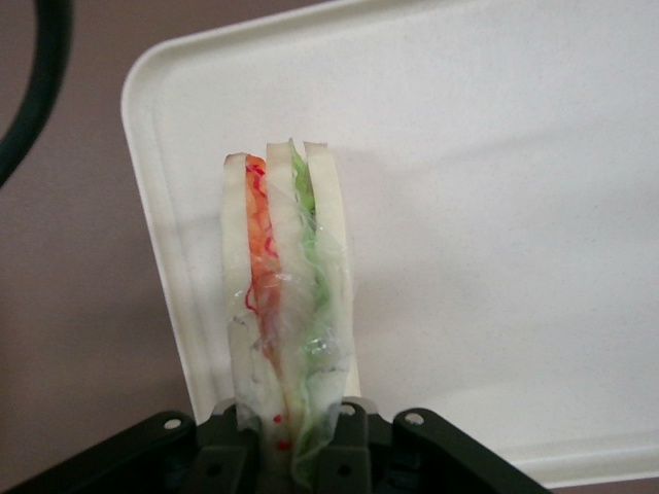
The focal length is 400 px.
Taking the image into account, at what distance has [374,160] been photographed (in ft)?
0.685

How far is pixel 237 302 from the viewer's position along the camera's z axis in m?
0.114

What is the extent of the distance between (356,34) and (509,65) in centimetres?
7.8

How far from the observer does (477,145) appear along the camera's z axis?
0.671 feet

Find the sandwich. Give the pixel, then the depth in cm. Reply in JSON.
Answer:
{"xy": [283, 300], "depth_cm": 11.4}

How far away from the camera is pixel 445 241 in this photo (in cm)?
21.2

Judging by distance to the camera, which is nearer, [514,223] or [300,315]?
[300,315]

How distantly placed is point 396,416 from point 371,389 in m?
0.116

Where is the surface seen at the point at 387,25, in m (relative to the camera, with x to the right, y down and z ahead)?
(0.028, -0.114, 0.200)

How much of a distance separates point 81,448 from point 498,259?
275mm

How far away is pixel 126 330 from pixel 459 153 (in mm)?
214

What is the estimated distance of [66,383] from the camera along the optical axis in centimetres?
24.3

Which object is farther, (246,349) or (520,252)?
(520,252)

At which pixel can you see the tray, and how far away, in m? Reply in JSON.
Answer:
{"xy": [495, 207], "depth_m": 0.208}

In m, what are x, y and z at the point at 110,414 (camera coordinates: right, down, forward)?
(-0.136, 0.099, 0.243)

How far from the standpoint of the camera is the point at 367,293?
218 millimetres

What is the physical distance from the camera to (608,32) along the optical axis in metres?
0.193

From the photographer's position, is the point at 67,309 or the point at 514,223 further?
the point at 67,309

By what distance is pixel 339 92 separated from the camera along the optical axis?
0.674ft
